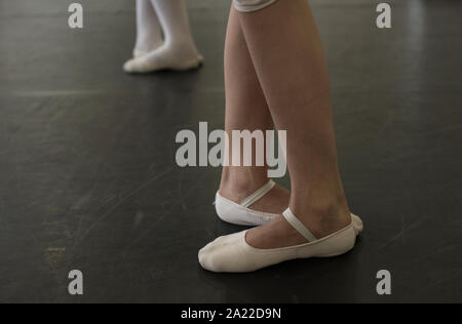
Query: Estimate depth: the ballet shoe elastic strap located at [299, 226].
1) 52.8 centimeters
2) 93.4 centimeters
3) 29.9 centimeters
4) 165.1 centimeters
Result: 4) 165.1 centimeters
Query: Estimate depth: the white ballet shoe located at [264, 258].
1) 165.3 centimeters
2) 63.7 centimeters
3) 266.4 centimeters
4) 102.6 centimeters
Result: 1) 165.3 centimeters
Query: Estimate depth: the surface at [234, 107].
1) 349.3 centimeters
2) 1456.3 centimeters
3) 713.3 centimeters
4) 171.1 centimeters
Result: 4) 171.1 centimeters
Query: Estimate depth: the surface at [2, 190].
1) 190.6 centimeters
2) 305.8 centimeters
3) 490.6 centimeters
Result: 1) 190.6 centimeters
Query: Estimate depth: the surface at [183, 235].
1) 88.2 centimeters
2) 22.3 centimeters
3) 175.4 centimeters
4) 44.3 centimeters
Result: 3) 175.4 centimeters
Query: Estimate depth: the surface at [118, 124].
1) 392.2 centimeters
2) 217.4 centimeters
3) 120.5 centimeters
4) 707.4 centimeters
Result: 2) 217.4 centimeters
